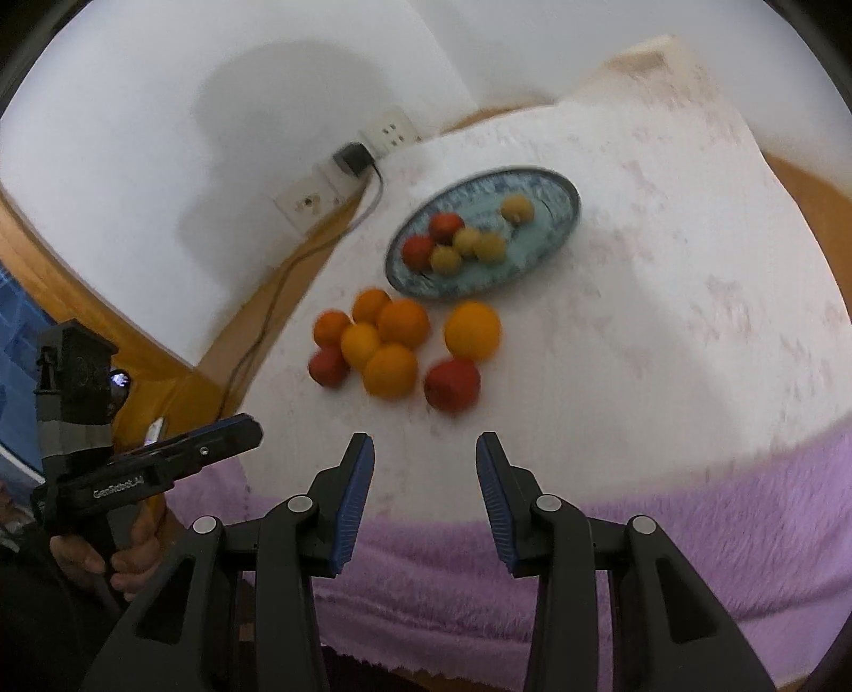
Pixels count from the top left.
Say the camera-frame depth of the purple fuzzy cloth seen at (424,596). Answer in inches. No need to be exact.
Close to 5 inches.
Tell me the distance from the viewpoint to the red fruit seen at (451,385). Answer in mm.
171 millimeters or so.
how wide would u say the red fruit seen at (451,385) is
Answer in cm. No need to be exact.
Looks like 3 centimeters.
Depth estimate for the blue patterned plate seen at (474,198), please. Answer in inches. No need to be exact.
The blue patterned plate seen at (474,198) sits about 12 inches away.
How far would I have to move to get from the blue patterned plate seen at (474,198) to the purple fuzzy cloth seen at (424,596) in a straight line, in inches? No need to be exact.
About 13 inches, straight-line.
